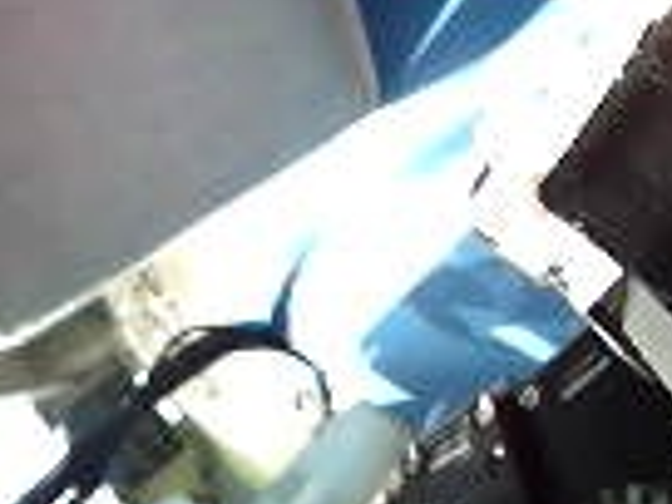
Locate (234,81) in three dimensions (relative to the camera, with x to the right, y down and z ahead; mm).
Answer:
(-31, -48, 101)

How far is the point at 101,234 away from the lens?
0.086 meters

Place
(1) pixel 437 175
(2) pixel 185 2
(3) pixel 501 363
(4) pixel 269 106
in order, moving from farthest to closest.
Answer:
(3) pixel 501 363, (1) pixel 437 175, (4) pixel 269 106, (2) pixel 185 2

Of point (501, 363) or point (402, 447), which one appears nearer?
point (501, 363)

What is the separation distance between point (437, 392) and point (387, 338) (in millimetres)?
61

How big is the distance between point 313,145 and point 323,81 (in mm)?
24

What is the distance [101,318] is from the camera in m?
5.471

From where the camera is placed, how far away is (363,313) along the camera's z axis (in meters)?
0.280

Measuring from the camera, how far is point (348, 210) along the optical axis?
217mm

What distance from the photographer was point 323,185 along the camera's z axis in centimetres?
21.9

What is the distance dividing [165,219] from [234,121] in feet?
0.112

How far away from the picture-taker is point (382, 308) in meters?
0.260

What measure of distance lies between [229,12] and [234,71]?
0.058 feet

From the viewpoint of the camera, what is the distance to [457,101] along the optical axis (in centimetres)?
13.2

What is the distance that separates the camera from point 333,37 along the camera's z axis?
12.2 centimetres

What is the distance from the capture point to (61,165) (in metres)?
0.075

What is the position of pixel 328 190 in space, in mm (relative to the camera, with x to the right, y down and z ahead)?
(-5, -35, 219)

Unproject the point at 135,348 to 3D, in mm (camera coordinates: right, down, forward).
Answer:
(-3053, 1630, 5696)

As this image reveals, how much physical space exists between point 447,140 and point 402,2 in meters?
0.060

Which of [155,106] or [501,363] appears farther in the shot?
[501,363]

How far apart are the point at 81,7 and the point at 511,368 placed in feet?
0.834

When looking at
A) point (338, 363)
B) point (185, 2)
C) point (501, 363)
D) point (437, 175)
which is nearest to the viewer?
point (185, 2)

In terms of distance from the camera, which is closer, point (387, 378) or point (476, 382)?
point (476, 382)
